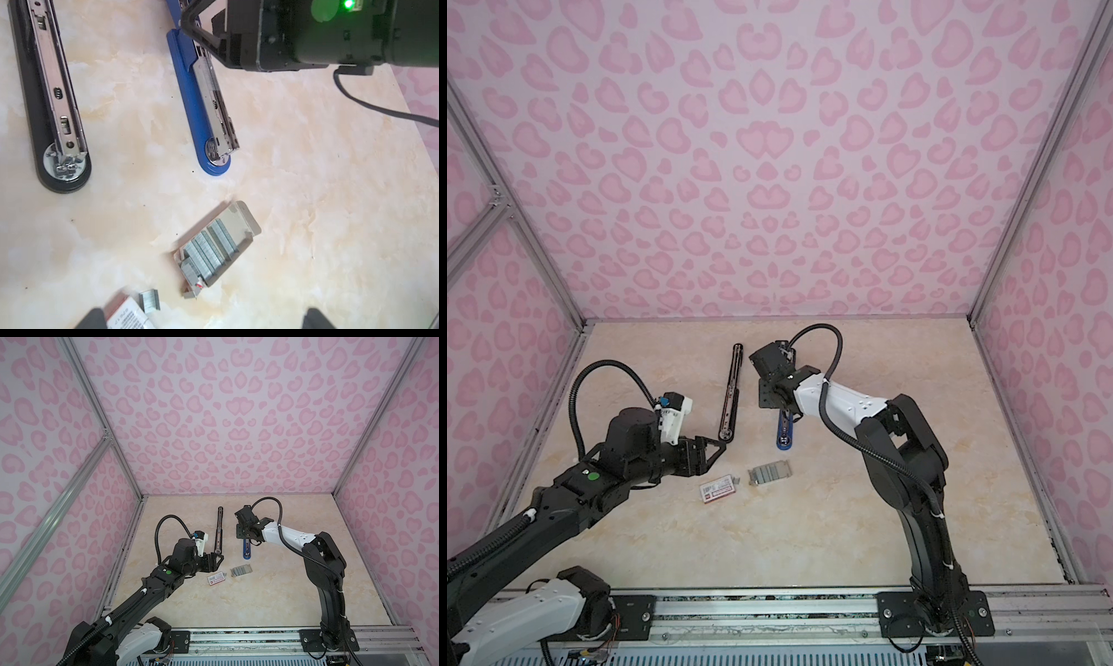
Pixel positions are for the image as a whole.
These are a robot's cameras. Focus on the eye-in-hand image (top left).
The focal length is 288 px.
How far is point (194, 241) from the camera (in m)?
0.25
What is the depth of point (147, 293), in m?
0.22
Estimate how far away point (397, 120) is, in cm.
55.9
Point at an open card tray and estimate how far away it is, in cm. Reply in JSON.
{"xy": [244, 217], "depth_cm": 29.2}
